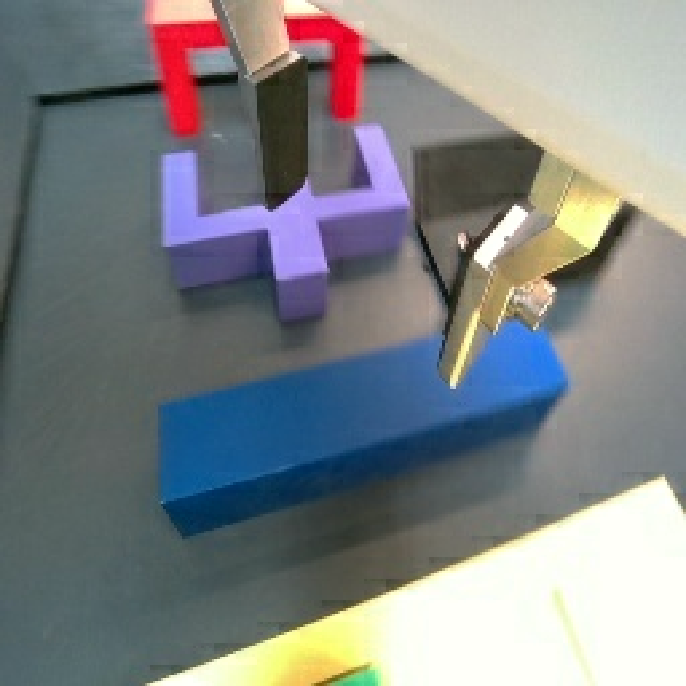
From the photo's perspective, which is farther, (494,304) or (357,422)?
(357,422)

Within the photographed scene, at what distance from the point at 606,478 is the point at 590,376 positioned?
0.167 ft

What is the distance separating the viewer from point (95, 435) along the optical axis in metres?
0.23

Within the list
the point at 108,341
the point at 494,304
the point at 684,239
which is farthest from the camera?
the point at 684,239

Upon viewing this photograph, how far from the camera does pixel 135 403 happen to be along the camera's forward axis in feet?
0.77

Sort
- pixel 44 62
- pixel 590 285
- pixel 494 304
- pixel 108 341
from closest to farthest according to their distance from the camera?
pixel 494 304, pixel 108 341, pixel 590 285, pixel 44 62

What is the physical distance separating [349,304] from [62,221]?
0.21 m

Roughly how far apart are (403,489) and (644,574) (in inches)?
4.07

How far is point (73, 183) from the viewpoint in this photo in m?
0.31

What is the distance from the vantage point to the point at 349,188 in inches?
12.74

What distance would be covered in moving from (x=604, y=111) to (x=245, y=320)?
22.8 cm

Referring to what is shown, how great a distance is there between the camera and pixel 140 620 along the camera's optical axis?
0.617 ft

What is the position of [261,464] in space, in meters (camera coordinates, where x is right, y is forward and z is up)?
(-0.032, 0.184, -0.039)

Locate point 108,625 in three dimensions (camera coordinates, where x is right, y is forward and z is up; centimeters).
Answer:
(-10.1, 18.6, -9.4)

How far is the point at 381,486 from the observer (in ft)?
0.72

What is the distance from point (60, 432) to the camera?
225 mm

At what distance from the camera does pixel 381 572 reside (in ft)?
0.66

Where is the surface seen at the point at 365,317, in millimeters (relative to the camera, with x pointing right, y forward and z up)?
(20, 270, 14)

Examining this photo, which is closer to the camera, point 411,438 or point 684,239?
point 411,438

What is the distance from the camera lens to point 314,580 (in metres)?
0.20

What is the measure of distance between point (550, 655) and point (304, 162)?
0.16 meters

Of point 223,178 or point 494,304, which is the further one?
point 223,178

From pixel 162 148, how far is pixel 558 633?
1.142ft
